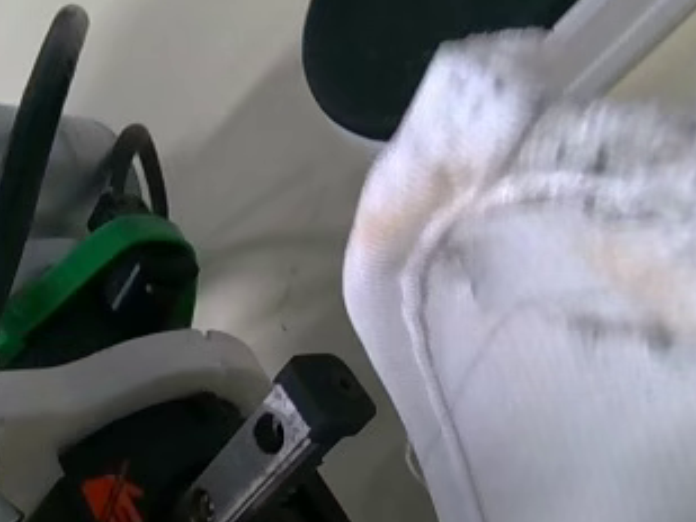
- Determine whether the spot at pixel column 402, row 37 or the spot at pixel column 39, row 280 is closer to the camera.
- The spot at pixel column 39, row 280
- What's the spatial distance between the spot at pixel column 163, row 347 and the spot at pixel column 197, row 448? No need to be exact.
- Around 19 millimetres
- Determine the additional camera distance of the spot at pixel column 275, row 289 over the spot at pixel column 197, row 448. No need to be exact.
- Around 93 millimetres
- i need the depth for the spot at pixel column 577, row 10
No need to be exact.
- Around 170 millimetres
- In three-dimensional space, how far apart are the spot at pixel column 39, row 280 and the spot at pixel column 577, row 10? No need to be exact.
- Around 108 millimetres
- Less than 200 millimetres from the camera: is that where the spot at pixel column 318, row 509 is? True or false?
- True
- Give the depth of the spot at pixel column 163, row 347 relative to the camera. No need to be exact.
- Around 149 millimetres
- The spot at pixel column 402, row 37 to the spot at pixel column 275, row 289, how far? No need to be exact.
- Around 71 millimetres
